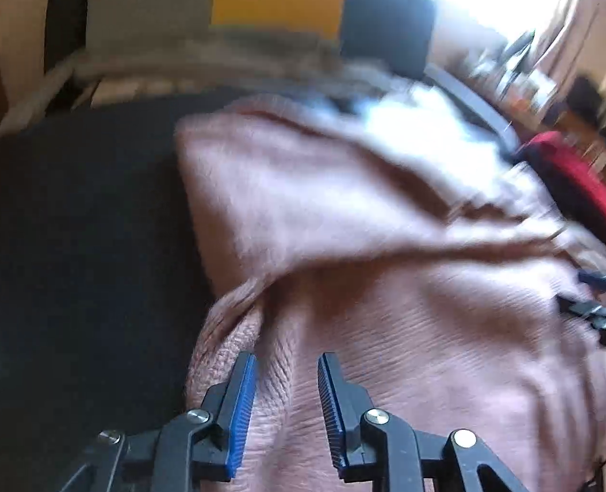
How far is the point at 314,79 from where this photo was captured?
0.61 meters

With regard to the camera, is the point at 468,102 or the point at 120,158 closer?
the point at 120,158

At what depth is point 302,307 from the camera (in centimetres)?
14.5

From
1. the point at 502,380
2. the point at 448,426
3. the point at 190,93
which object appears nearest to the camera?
the point at 448,426

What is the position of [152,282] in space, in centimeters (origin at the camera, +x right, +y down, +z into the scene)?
(-8.9, 2.0, 15.8)

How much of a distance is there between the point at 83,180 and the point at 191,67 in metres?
0.46

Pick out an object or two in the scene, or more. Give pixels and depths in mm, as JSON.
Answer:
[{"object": "pink knit sweater", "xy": [389, 235], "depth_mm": 169}, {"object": "dark table", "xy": [53, 235], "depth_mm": 161}]

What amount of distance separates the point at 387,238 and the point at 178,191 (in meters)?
0.15

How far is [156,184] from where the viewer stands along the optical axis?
0.21 metres

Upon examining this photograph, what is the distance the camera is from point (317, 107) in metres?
0.35

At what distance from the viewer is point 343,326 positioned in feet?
0.48

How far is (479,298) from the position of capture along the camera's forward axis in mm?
166

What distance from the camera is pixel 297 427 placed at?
0.361 ft

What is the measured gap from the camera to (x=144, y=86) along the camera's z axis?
0.49 metres

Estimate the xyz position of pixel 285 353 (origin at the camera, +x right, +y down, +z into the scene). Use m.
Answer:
(-0.008, 0.048, 0.127)

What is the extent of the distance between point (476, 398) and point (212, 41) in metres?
0.79

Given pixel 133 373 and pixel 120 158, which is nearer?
pixel 133 373

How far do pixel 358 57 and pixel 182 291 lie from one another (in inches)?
35.39
